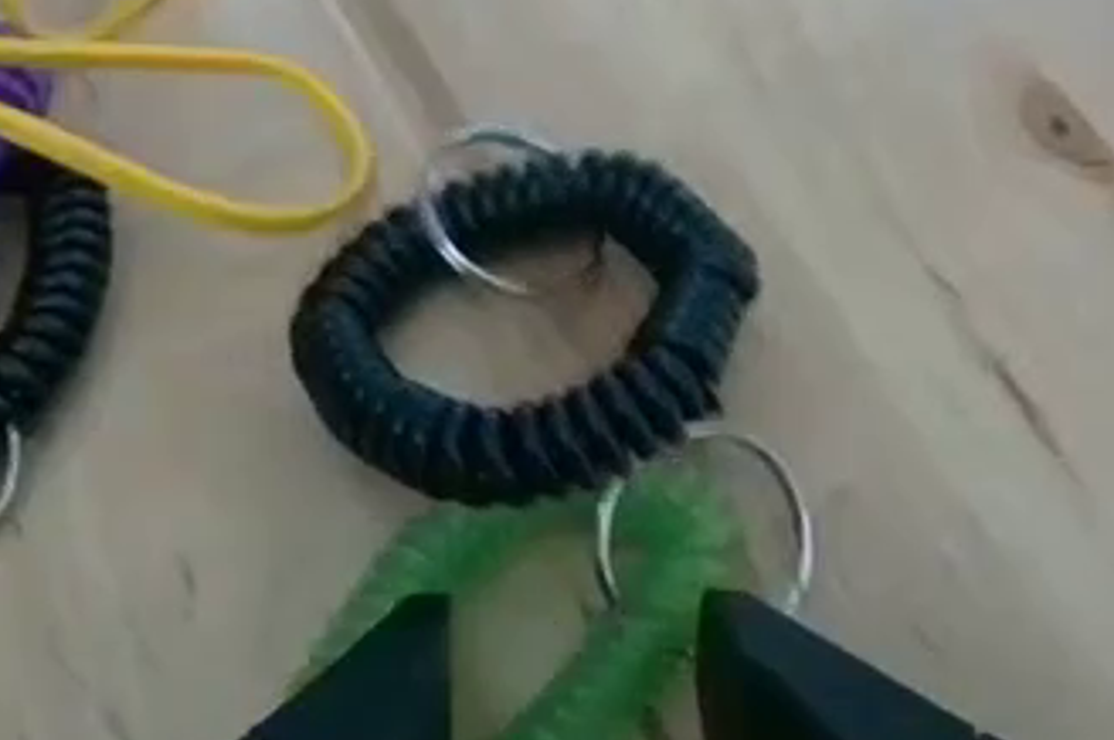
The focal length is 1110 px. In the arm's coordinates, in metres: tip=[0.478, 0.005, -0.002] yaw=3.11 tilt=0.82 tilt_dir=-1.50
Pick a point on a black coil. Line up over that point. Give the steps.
Black coil: pixel (480, 456)
Going straight down, the gripper lands at: (602, 670)
Error right in the picture ≈ -0.012 m
Error up in the picture ≈ 0.022 m
Picture right, in the arm's axes = (cos(yaw), sin(yaw)) = (cos(3.11), sin(3.11)) = (-1.000, 0.032)
Picture up, in the arm's axes = (-sin(yaw), cos(yaw)) = (-0.032, -1.000)
Move = error right * picture right + error up * picture up = -0.012 * (-1.000, 0.032) + 0.022 * (-0.032, -1.000) = (0.011, -0.022) m
New position = tip + move = (0.478, 0.005) + (0.011, -0.022) = (0.489, -0.017) m
Length of the move = sqrt(0.011^2 + (-0.022)^2) = 0.025 m
Lined up before the move (within 0.02 m)? 0.025 >= 0.02, so no
